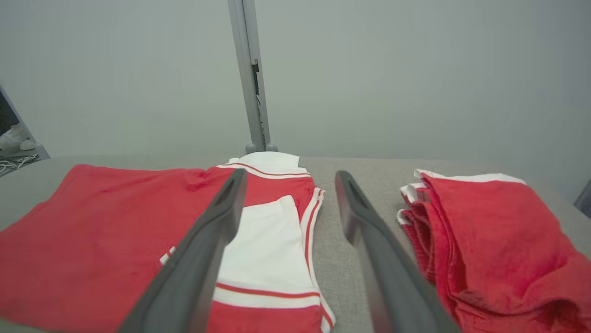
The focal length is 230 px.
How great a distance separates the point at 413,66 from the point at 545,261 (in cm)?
50.9

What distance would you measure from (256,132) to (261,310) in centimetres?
61.7

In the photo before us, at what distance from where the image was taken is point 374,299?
0.217 feet

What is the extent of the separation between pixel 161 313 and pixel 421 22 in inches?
26.32

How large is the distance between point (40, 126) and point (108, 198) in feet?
3.310

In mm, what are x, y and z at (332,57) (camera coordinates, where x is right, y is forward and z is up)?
(100, 582, 280)

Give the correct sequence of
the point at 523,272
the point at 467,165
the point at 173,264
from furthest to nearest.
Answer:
1. the point at 467,165
2. the point at 523,272
3. the point at 173,264

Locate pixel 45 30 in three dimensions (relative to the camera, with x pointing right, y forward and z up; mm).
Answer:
(-799, 676, 438)

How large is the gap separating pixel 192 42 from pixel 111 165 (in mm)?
393

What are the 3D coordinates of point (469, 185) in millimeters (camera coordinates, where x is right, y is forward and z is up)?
(192, 243, -21)

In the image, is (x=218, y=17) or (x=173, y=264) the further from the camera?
(x=218, y=17)

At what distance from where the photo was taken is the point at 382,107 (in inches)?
24.62

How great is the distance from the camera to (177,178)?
1.139 ft

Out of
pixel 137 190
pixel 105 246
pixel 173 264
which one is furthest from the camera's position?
pixel 137 190

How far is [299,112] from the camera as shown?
0.677 meters

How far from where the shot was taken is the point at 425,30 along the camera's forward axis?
51.4 centimetres

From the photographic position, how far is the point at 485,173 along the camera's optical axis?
367mm

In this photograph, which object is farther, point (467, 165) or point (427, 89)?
point (427, 89)

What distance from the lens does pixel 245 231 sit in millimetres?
243

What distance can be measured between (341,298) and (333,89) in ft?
1.782

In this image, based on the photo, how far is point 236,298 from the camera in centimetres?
17.8

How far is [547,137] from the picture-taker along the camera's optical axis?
575 millimetres
